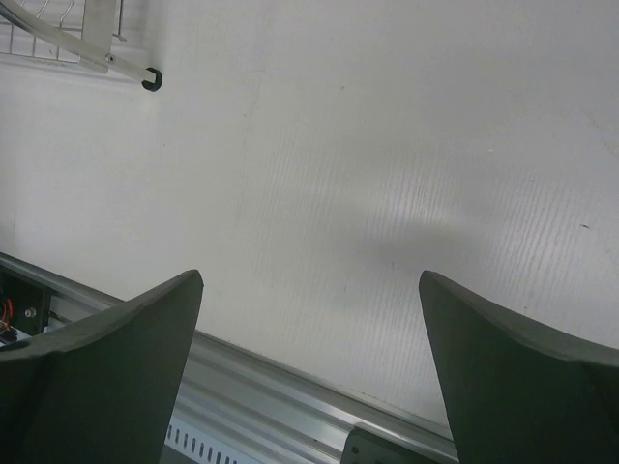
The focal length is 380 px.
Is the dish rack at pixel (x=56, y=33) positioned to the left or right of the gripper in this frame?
Hmm, left.

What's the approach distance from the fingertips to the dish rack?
Looks like 9.1 in.

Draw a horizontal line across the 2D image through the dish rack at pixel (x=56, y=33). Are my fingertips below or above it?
The fingertips appear below the dish rack at pixel (x=56, y=33) in the 2D image.

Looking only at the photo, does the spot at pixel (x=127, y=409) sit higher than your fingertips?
No.

